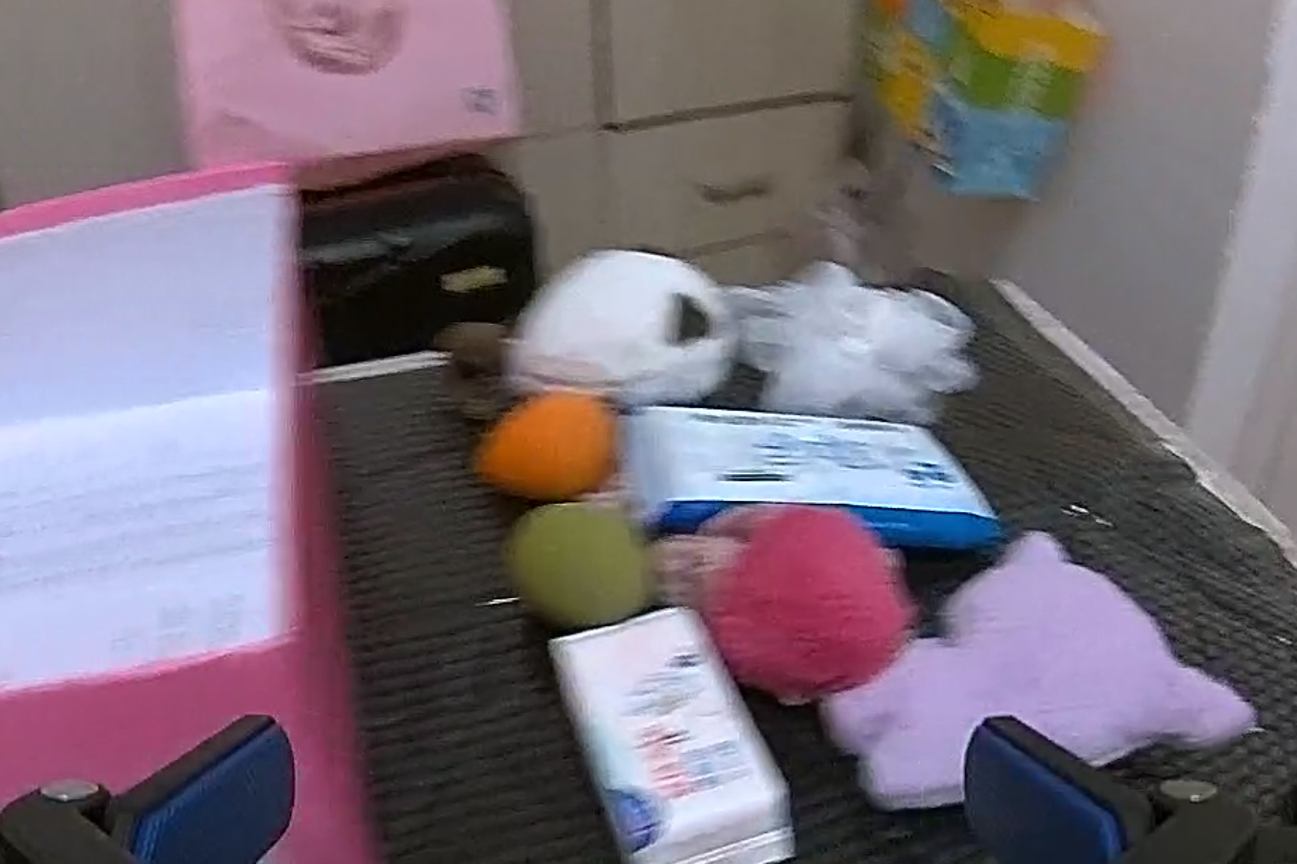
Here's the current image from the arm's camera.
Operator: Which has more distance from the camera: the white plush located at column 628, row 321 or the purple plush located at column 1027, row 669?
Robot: Probably the white plush.
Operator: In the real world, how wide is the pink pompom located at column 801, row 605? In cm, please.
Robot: 6.1 centimeters, roughly.
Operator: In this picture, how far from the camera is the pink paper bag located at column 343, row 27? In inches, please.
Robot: About 35.5 inches.
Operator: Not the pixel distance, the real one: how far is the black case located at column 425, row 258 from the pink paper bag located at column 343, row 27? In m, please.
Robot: About 0.239 meters apart.
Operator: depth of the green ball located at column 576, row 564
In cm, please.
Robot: About 32.1 centimeters.
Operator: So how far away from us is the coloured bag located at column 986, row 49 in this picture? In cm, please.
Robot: 82.7 centimeters, roughly.
